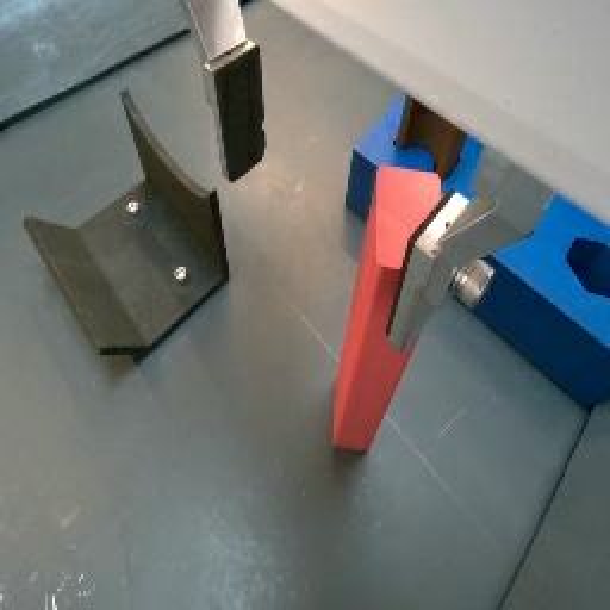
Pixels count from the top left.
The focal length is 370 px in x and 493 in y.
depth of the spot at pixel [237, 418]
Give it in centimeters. 26.1cm
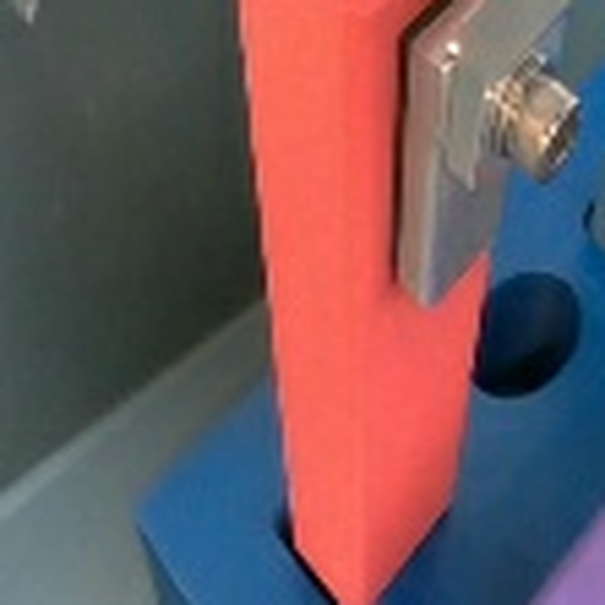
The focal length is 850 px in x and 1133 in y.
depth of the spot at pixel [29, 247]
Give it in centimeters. 27.6cm
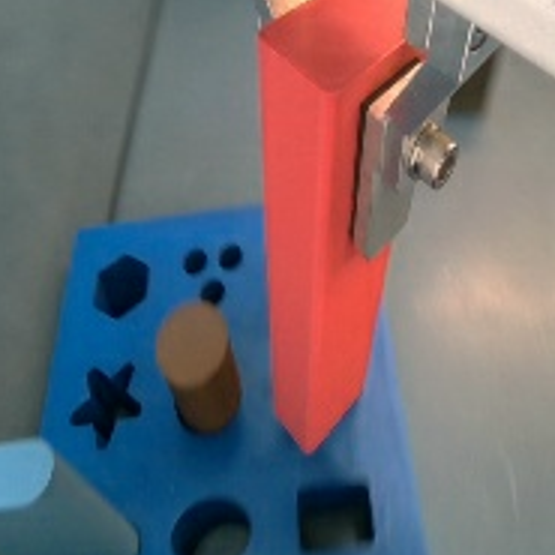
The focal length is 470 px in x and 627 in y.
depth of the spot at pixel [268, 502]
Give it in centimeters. 27.2cm
